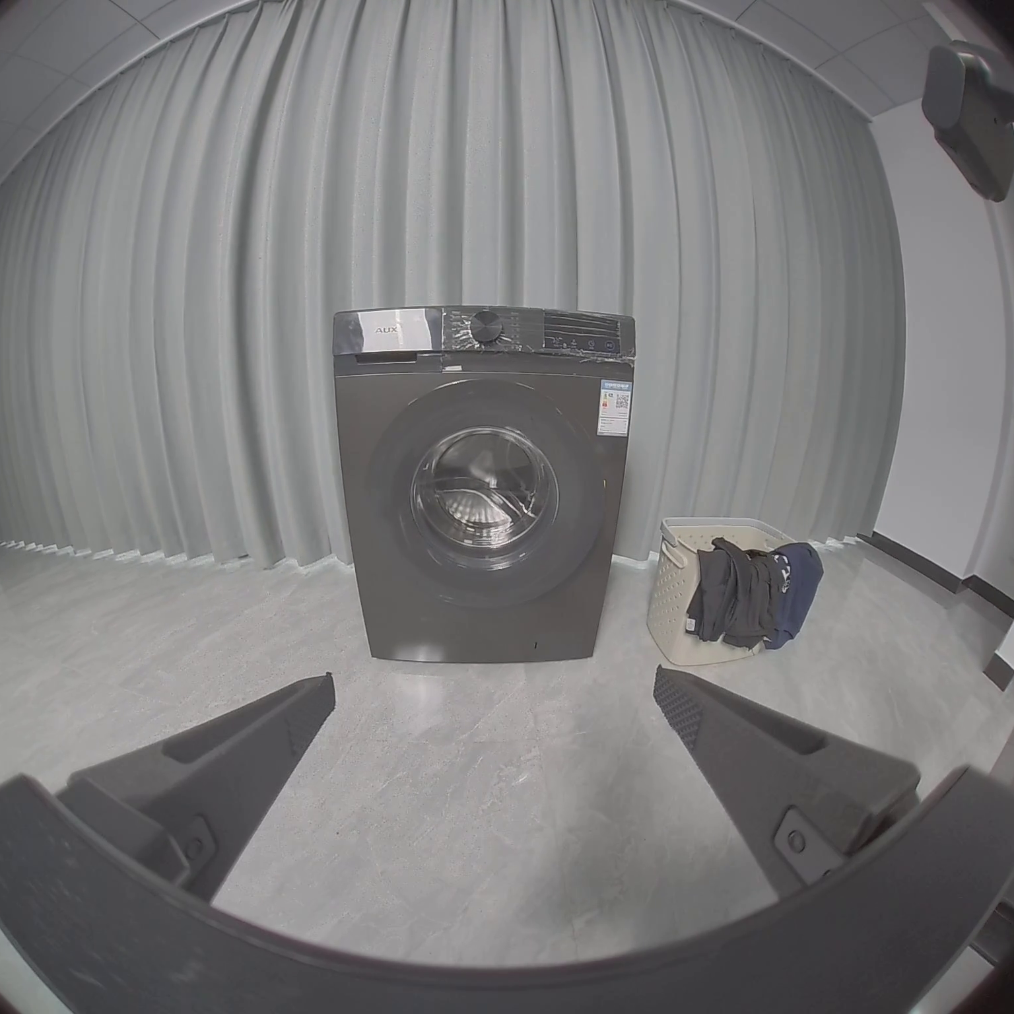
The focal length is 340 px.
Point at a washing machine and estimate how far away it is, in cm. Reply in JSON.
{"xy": [480, 420], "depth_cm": 61.8}
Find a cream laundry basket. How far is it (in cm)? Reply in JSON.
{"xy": [665, 618], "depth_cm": 84.8}
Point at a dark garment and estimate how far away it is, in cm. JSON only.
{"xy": [793, 554], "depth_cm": 66.9}
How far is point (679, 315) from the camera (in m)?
1.03
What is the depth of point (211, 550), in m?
1.28
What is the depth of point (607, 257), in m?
0.97
